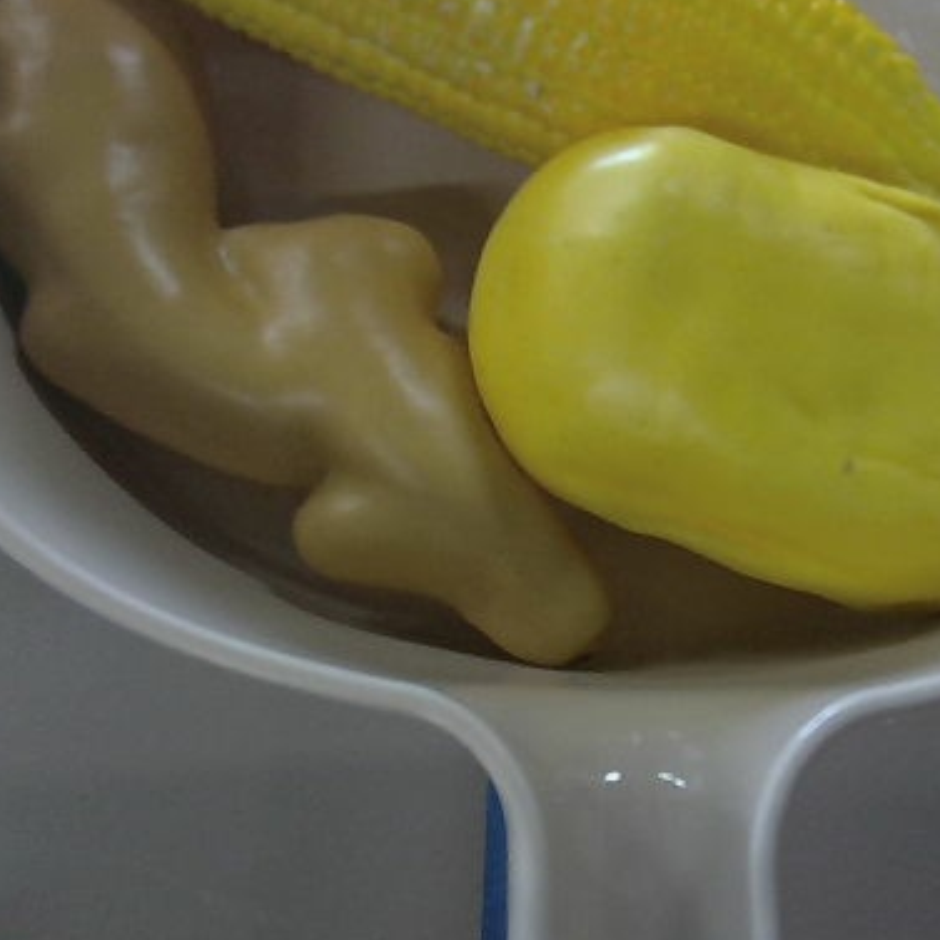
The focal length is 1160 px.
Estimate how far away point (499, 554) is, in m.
0.165
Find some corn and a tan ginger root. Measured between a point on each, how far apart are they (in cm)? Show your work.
Corn: at (529, 51), depth ≈ 16.7 cm
Tan ginger root: at (280, 352), depth ≈ 16.4 cm
Offset across the image ≈ 5.6 cm
Depth offset = 16.7 - 16.4 = 0.3 cm
Distance = √(offset across the image² + depth offset²) = √(5.6² + 0.3²) = 5.6 cm
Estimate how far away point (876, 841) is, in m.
0.395
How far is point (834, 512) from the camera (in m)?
0.152
